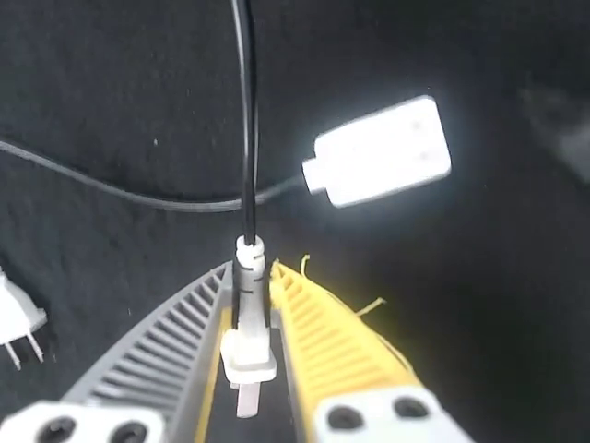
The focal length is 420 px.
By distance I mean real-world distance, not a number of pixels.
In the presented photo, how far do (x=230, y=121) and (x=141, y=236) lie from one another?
0.07m

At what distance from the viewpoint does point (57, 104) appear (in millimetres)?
193

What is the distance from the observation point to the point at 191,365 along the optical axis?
0.09 meters

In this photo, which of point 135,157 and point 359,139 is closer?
point 359,139

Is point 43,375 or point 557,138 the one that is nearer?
point 557,138

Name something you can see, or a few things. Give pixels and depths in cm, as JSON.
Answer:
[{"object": "plug", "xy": [247, 353], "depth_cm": 13.2}, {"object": "outlet socket", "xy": [383, 152], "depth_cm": 16.9}]

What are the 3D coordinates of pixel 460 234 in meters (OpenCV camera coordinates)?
(0.079, 0.009, 0.189)

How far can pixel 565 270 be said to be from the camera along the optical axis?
18.8cm

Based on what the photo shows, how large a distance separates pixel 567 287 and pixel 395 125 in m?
0.11

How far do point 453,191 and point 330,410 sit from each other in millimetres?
139

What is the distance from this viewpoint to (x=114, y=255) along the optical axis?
197 mm

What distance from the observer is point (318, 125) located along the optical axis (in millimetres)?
188

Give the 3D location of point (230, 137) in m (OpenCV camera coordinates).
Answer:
(-0.024, -0.035, 0.190)

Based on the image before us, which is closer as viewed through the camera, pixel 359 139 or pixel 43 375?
pixel 359 139

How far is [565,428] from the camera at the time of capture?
0.639ft

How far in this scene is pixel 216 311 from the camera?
0.10 meters

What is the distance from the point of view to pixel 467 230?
189 millimetres

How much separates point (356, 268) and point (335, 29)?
0.347ft
